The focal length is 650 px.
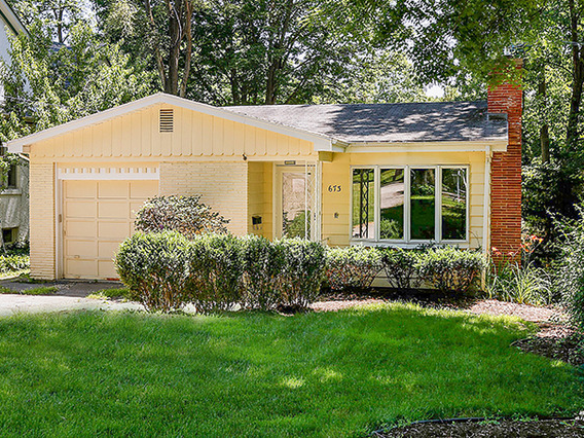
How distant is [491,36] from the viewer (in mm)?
12420

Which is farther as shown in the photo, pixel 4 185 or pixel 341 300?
pixel 4 185

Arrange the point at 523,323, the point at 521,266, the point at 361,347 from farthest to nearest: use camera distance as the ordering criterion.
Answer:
the point at 521,266 > the point at 523,323 > the point at 361,347

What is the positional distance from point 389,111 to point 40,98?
9.93 metres

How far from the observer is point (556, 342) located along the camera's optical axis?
25.8ft

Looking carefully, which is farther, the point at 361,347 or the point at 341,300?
the point at 341,300

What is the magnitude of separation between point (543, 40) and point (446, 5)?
629cm

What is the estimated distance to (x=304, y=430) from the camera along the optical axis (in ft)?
16.6

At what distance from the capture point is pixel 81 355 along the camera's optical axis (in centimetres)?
681

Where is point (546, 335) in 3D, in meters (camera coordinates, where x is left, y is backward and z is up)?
(-3.34, -8.47, -1.53)

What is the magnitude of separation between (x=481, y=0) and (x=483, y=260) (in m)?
4.66

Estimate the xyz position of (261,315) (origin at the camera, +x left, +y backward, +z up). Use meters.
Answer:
(0.44, -9.39, -1.40)

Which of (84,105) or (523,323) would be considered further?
(84,105)

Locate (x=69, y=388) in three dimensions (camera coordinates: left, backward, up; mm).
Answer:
(1987, -5755, -1509)

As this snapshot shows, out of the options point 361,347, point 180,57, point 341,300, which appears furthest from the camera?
point 180,57

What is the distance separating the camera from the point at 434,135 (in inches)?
513

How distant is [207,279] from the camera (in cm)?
976

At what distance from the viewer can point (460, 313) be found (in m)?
10.4

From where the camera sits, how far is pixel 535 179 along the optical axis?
18261mm

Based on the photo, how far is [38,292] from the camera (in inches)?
512

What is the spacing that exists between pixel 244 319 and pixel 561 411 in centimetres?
452

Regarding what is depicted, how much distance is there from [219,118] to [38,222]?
4.95 m

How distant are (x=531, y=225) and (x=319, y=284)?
10.3 metres
